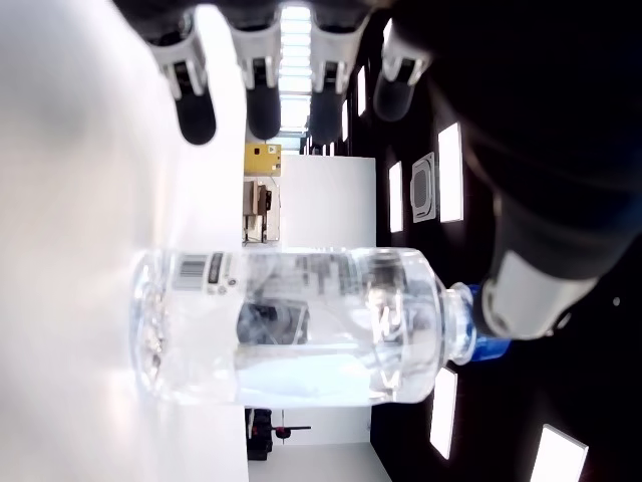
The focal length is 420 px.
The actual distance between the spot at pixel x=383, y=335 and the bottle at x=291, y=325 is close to 0.032 m.
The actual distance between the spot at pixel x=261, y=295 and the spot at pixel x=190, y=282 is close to 0.026 m.
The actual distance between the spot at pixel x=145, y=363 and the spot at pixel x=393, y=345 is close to 0.087 m.
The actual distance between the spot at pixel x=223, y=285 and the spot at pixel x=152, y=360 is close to 0.038 m.
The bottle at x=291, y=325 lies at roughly 0.138 m from the camera.
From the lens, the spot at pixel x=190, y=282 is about 0.142 m away.
